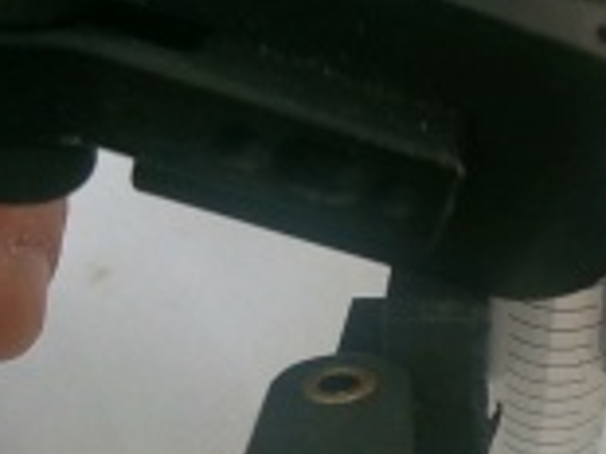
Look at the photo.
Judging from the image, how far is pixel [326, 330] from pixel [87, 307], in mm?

approximately 64 millimetres

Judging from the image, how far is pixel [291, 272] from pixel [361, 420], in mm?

approximately 168 millimetres

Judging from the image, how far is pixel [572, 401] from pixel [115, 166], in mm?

approximately 206 millimetres

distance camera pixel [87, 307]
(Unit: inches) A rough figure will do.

approximately 9 inches

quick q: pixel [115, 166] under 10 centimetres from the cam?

no

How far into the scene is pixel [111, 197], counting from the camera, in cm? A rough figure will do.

approximately 27 centimetres

